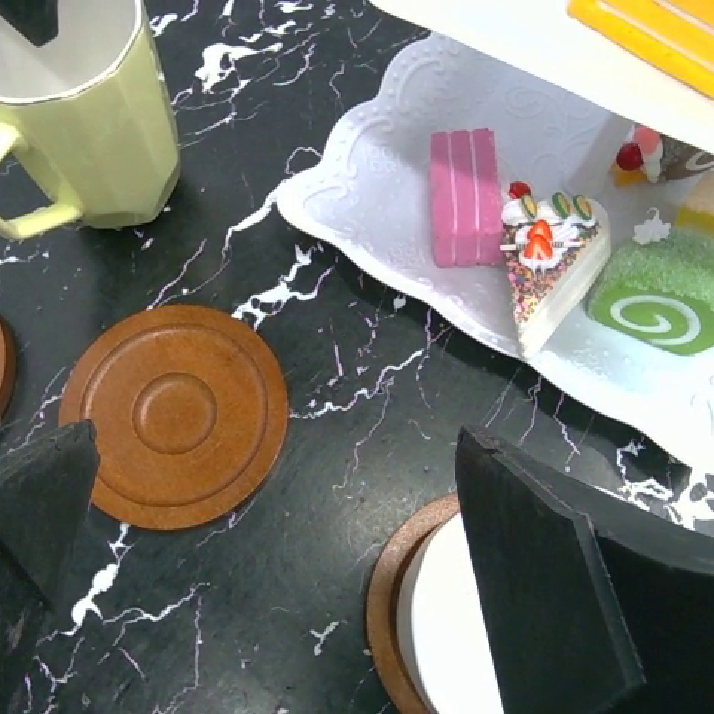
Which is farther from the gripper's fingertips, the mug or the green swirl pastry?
the green swirl pastry
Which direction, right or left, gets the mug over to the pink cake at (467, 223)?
right
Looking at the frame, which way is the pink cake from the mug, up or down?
down
